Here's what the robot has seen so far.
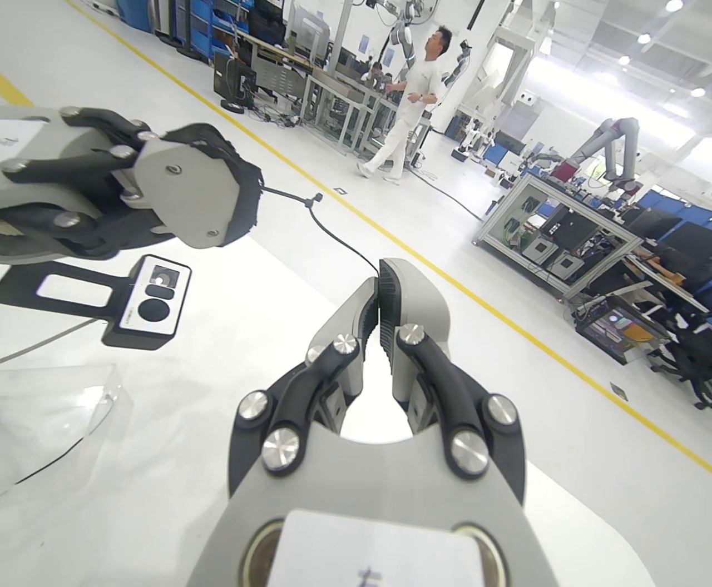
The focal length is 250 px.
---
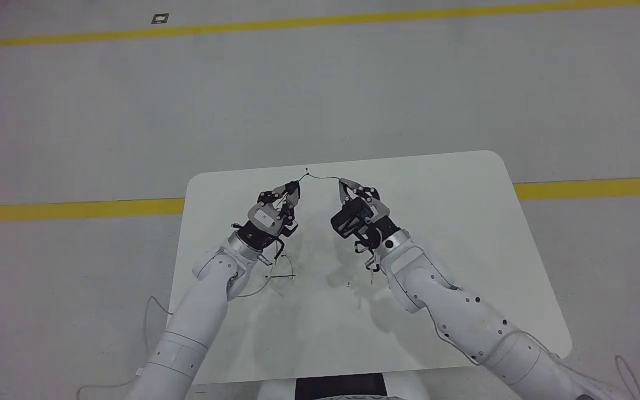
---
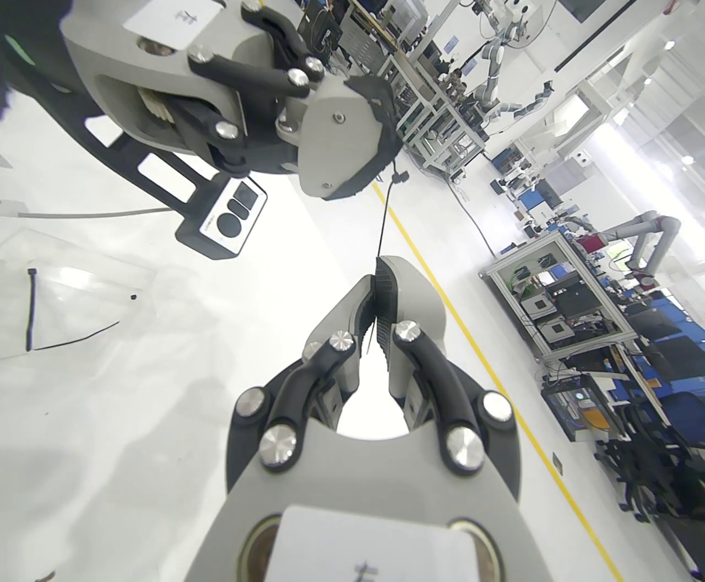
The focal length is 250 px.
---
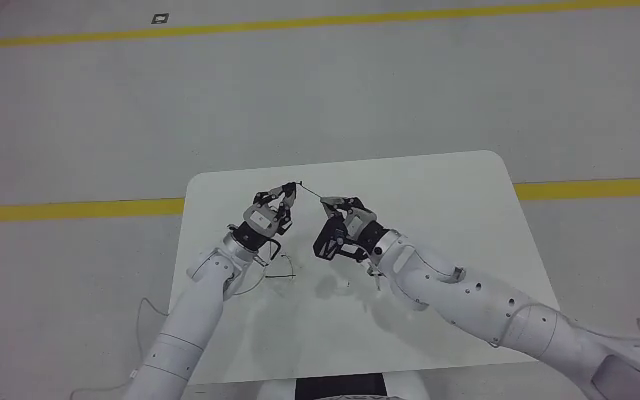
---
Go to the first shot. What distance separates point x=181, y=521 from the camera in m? around 0.22 m
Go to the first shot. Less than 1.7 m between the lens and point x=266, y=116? no
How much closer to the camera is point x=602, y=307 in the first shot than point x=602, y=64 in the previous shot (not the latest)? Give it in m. 1.98 m
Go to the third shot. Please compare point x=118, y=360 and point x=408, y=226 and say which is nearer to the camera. point x=118, y=360
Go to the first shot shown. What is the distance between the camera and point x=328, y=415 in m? around 0.07 m
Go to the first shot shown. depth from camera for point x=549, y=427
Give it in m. around 1.41 m
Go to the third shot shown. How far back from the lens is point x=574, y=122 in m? around 4.88 m
